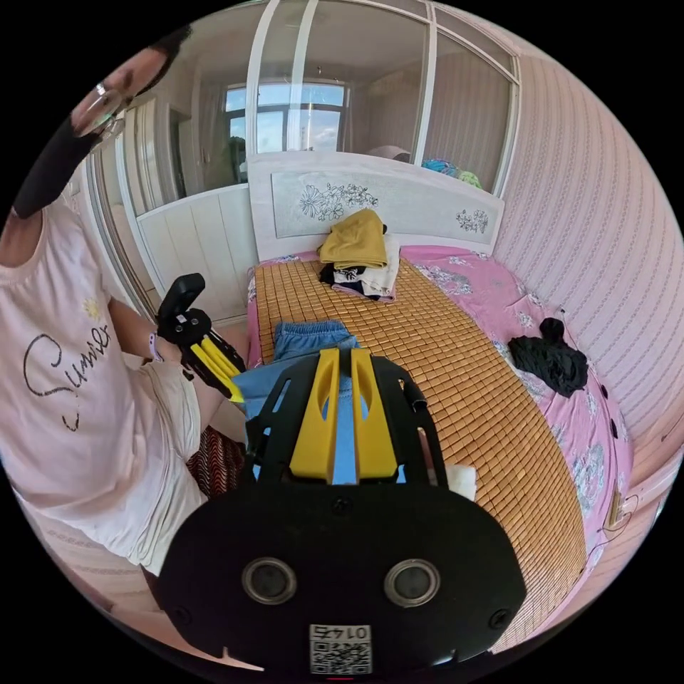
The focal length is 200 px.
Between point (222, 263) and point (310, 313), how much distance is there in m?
0.81

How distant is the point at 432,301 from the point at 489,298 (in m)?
0.44

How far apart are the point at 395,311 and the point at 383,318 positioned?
7.1cm

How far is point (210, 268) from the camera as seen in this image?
3.368 ft

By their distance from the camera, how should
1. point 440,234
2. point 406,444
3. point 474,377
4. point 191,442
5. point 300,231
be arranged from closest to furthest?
point 406,444
point 191,442
point 474,377
point 300,231
point 440,234

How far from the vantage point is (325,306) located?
2.413 feet

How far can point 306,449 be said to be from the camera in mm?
64

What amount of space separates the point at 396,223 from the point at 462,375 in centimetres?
95.4

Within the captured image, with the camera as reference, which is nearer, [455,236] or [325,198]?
[325,198]

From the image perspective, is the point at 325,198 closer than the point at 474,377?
No

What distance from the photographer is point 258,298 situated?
0.74 metres

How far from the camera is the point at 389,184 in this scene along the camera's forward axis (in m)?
0.85

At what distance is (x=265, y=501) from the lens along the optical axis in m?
0.04

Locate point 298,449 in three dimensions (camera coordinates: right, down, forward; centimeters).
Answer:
(-1.6, 3.6, 6.4)

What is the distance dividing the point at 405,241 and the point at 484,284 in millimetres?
572

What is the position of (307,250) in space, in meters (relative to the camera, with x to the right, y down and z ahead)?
(-0.192, -0.533, 1.006)

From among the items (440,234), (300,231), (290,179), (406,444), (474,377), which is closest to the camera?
(406,444)

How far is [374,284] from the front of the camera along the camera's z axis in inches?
27.64

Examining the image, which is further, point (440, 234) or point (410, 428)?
point (440, 234)

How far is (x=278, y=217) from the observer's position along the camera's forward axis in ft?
2.74

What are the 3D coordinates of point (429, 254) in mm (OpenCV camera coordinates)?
(570, -613, 1158)

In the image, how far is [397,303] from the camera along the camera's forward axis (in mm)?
782

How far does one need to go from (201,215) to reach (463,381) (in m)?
1.43
